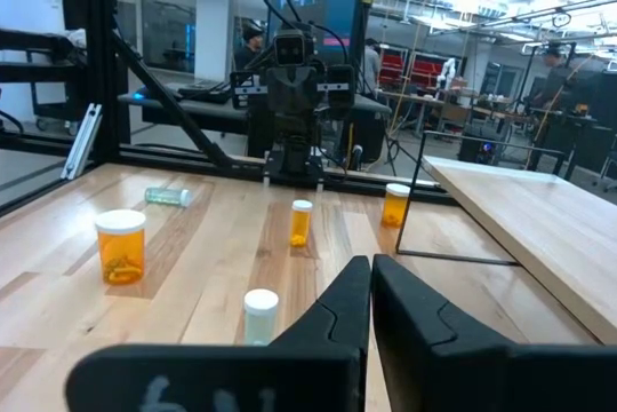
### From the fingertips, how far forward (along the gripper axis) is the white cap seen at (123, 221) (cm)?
23.8 cm

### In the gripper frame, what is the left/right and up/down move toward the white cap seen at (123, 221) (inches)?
Left by 8.7 in; down by 3.3 in

